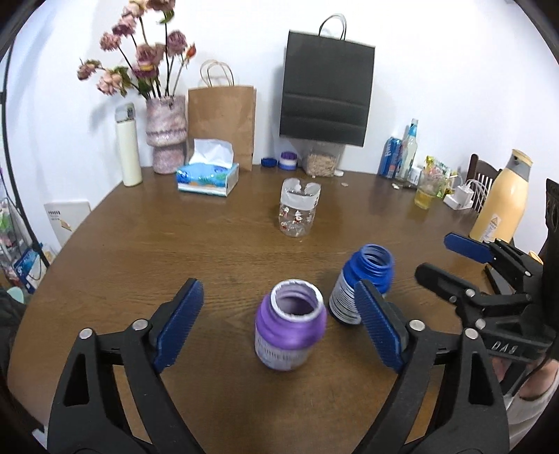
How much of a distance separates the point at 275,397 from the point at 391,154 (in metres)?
0.821

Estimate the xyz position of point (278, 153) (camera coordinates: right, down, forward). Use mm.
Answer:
(2, -235, 715)

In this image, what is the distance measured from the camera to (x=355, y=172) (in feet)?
2.513

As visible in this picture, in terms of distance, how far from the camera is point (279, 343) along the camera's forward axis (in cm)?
15.2

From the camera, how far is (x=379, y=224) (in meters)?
0.464

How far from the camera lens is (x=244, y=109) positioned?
22.36 inches

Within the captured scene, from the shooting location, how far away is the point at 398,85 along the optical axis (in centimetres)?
58.9

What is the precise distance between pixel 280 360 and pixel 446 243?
0.200m

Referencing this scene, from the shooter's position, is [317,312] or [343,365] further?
[343,365]

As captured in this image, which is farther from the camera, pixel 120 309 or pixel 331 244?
pixel 331 244

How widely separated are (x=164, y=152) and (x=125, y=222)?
11.04 inches

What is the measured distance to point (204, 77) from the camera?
533 mm

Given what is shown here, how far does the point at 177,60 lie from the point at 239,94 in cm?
25.6

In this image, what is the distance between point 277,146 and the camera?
0.699m

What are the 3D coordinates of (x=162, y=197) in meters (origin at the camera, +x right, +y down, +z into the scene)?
(-0.281, -0.059, 0.467)

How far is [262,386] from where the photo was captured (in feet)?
0.569

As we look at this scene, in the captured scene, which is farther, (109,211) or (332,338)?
(109,211)

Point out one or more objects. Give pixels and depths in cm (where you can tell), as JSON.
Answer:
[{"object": "purple cup", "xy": [289, 331], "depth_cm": 15.0}, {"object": "yellow jug", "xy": [501, 199]}, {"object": "oat container", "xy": [320, 162], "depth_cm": 64.7}, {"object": "white thermos", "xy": [128, 147], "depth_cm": 45.7}, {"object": "blue cup", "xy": [364, 269], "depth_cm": 21.0}, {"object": "tissue box", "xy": [208, 176], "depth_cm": 47.0}]
